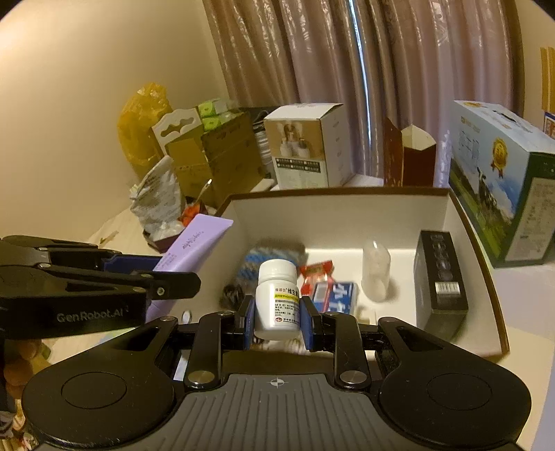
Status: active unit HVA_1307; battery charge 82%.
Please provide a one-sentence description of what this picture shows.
A black robotic gripper with its jaws near a white bottle is positioned in front of an open box of assorted items, with further boxes and a curtain in the background.
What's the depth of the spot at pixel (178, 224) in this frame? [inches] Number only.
40.9
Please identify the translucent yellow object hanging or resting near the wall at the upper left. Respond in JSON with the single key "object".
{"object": "plastic bag"}
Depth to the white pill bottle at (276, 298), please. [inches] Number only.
5.2
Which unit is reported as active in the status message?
Unit HVA_1307
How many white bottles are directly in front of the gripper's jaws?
There is one white bottle.
